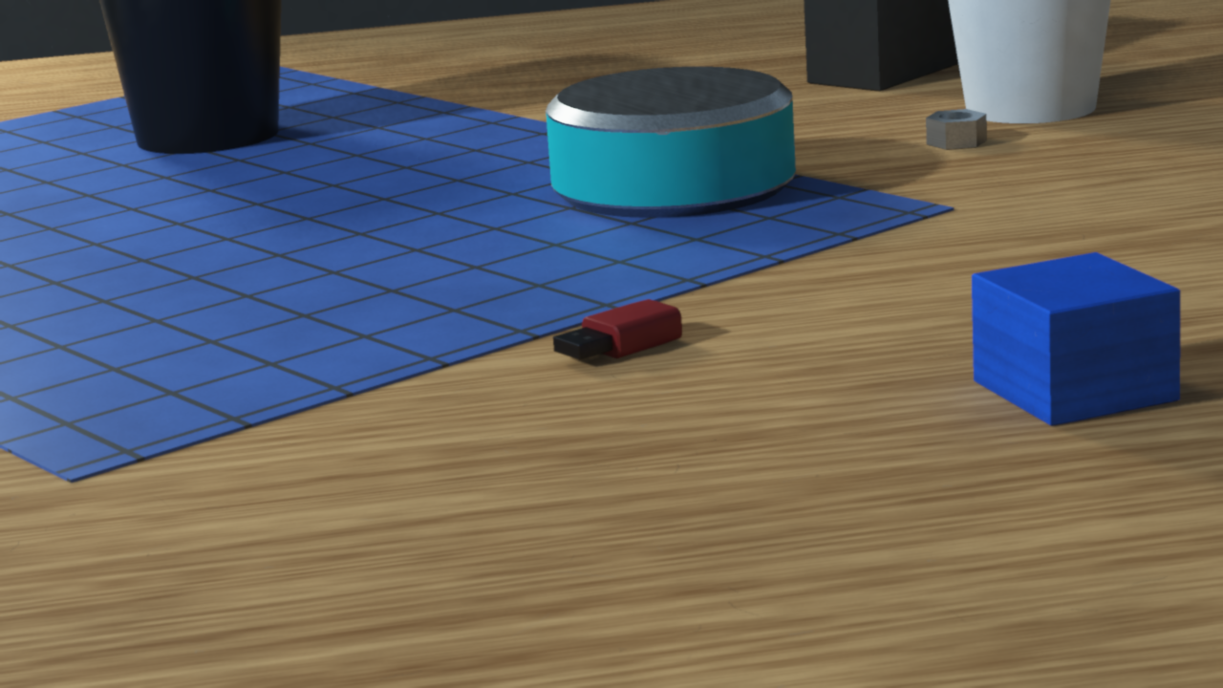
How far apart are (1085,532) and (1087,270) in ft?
0.353

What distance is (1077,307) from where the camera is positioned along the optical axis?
2.012ft

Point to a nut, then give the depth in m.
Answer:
(956, 129), 0.897 m

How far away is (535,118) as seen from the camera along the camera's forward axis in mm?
993

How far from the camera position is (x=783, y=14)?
1.171 m

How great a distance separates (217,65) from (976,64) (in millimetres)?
289

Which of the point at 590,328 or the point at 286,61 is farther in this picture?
the point at 286,61

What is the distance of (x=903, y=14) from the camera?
39.44 inches

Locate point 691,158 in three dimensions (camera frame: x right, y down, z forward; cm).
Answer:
(2.6, -6.1, 82.1)

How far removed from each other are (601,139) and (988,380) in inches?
8.64

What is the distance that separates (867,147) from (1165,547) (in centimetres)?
38.6

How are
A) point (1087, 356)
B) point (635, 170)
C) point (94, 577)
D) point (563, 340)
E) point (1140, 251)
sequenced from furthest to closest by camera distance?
point (635, 170)
point (1140, 251)
point (563, 340)
point (1087, 356)
point (94, 577)

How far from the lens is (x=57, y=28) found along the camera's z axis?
4.271ft

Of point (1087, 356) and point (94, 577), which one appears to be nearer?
point (94, 577)

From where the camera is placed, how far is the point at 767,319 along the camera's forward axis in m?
0.719

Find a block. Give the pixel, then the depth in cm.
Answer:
[1076,337], 61.5 cm

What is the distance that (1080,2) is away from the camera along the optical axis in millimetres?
913

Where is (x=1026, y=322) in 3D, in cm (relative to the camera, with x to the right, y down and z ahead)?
(10.4, -0.5, 62.2)

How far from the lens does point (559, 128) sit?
0.841 m
